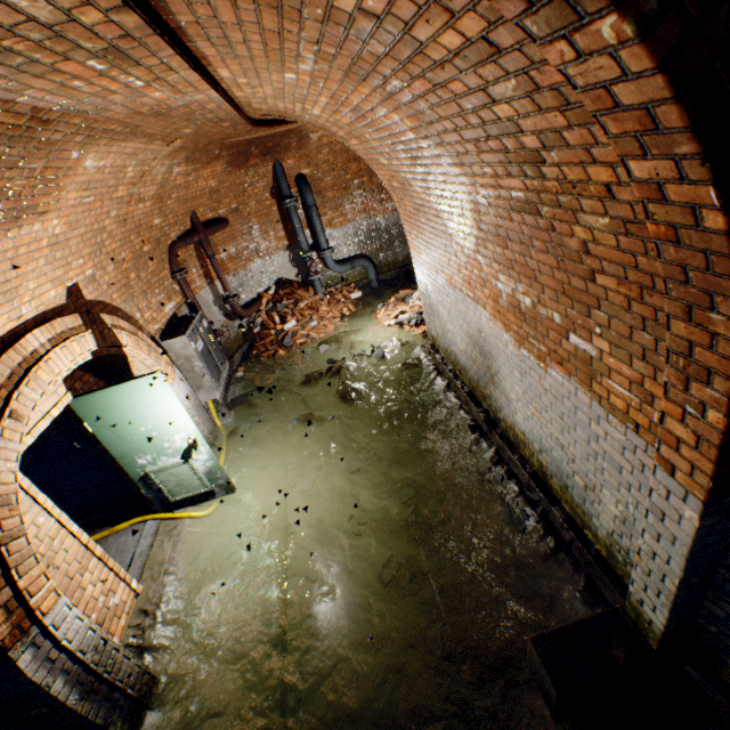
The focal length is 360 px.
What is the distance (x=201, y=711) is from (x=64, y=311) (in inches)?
166

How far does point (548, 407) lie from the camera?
3254mm

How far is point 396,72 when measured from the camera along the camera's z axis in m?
1.79

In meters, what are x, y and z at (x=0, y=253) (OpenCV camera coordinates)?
(-2.91, -0.89, 2.92)

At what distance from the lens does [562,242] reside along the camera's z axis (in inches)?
82.5

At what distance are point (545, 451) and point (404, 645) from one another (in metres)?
2.35

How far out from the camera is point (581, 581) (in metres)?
3.24

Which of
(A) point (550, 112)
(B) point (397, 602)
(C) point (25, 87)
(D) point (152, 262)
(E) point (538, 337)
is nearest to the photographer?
(A) point (550, 112)

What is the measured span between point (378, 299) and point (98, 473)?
23.9 feet

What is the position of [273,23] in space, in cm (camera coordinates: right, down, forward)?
(-42, -155, 166)

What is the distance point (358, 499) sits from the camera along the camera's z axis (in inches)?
204

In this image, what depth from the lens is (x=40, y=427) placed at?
364 cm

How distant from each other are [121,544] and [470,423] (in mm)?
5089

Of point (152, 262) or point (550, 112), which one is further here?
point (152, 262)

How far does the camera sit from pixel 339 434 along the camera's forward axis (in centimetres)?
610

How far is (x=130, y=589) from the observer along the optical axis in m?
4.15

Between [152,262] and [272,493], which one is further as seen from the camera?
[152,262]

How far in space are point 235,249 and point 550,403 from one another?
8071 millimetres

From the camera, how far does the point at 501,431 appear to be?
4.61 meters

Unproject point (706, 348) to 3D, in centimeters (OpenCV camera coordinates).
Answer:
(123, -6, 131)

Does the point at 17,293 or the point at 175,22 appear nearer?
the point at 175,22

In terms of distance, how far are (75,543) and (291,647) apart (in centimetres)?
243

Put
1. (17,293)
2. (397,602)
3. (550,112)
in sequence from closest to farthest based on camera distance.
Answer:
(550,112)
(17,293)
(397,602)
